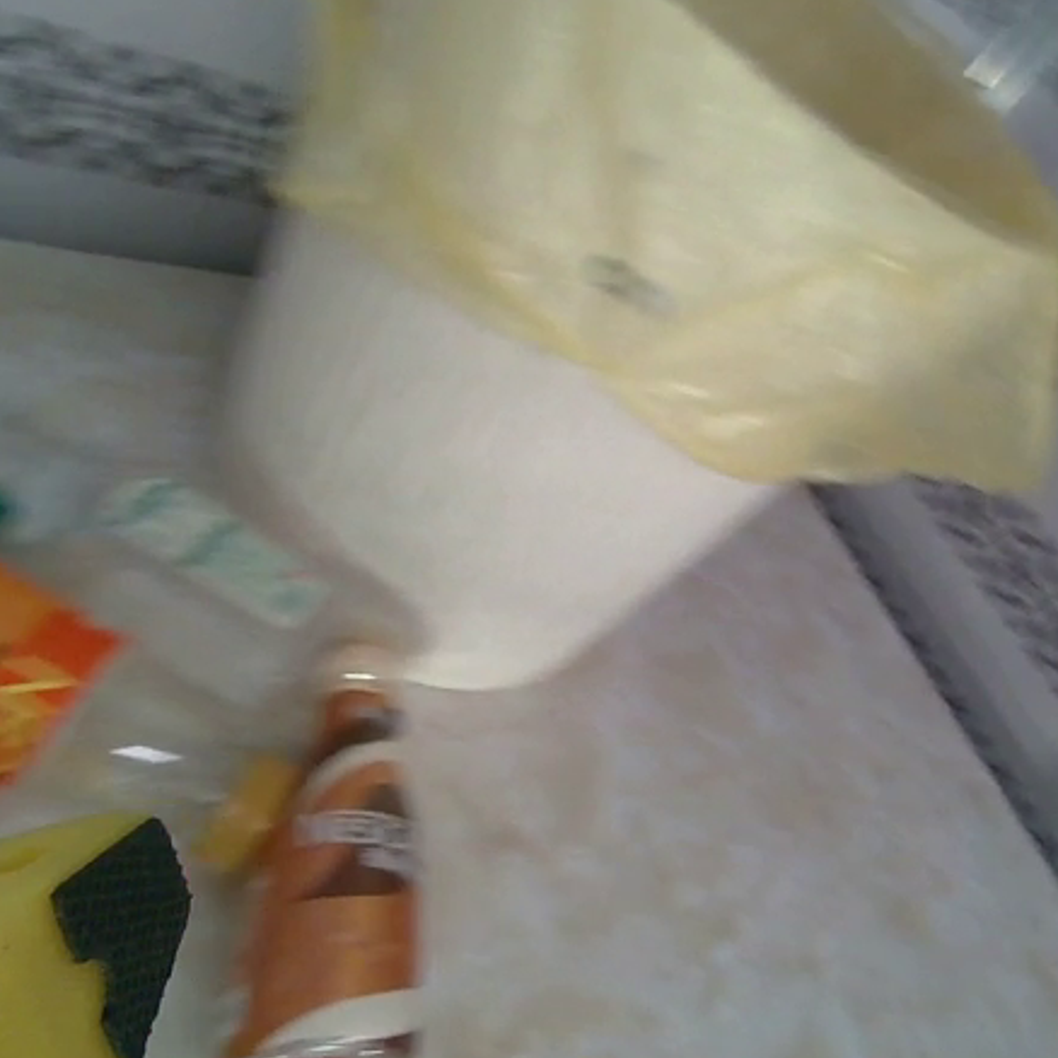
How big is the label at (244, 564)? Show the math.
Physical size ~ 8.3 cm
Edges: (114, 489), (318, 608)
Size in the image = sqrt((318 - 114)**2 + (608 - 489)**2) = 236 px
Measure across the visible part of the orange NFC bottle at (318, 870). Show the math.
Physical size ~ 4.8 cm
Edges: (266, 862), (416, 887)
Size in the image = sqrt((416 - 266)**2 + (887 - 862)**2) = 152 px
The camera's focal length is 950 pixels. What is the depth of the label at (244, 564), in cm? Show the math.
Distance = focal length * physical size / size in the image = 950 * 8.3 / 236 = 33.4 cm
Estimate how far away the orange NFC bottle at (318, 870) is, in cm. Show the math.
Distance = focal length * physical size / size in the image = 950 * 4.8 / 152 = 30.0 cm
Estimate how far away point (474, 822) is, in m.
0.41
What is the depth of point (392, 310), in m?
0.31
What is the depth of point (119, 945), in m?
0.08
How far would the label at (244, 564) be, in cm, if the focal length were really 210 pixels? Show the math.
Distance = focal length * physical size / size in the image = 210 * 8.3 / 236 = 7.4 cm
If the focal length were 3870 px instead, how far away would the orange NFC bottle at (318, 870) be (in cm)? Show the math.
Distance = focal length * physical size / size in the image = 3870 * 4.8 / 152 = 122.2 cm
